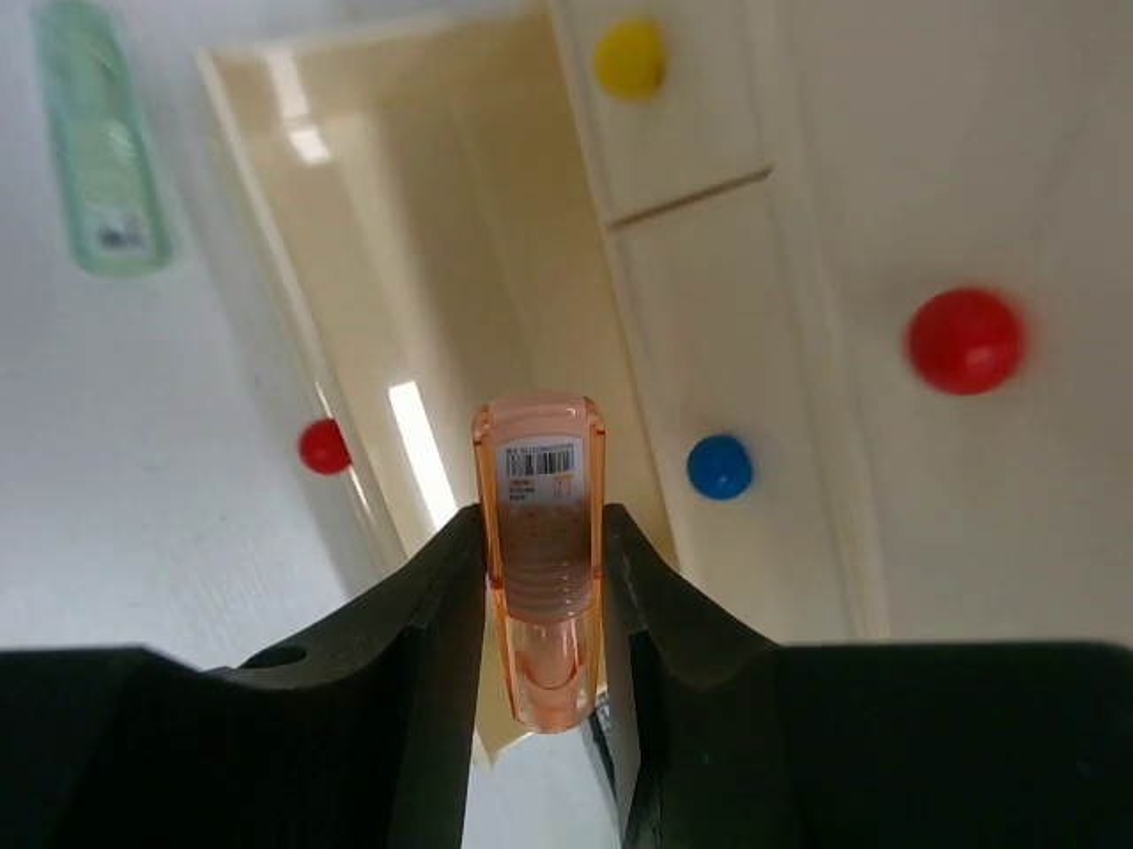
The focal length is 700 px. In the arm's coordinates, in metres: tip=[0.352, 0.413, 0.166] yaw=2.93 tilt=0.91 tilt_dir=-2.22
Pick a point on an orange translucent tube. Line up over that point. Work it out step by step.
Orange translucent tube: at (540, 531)
Going straight down, the gripper lands at: (545, 519)
Error right in the image ≈ -0.007 m
Error up in the image ≈ 0.001 m
Image right, in the arm's axes = (cos(yaw), sin(yaw)) = (cos(2.93), sin(2.93)) = (-0.978, 0.210)
Image up, in the arm's axes = (-sin(yaw), cos(yaw)) = (-0.210, -0.978)
Move = error right × image right + error up × image up = -0.007 × (-0.978, 0.210) + 0.001 × (-0.210, -0.978) = (0.007, -0.002) m
Target = tip + move = (0.352, 0.413) + (0.007, -0.002) = (0.359, 0.411) m
Distance to move = √(0.007² + (-0.002)²) = 0.007 m
Lined up to begin with (within 0.02 m)? 0.007 < 0.02, so yes
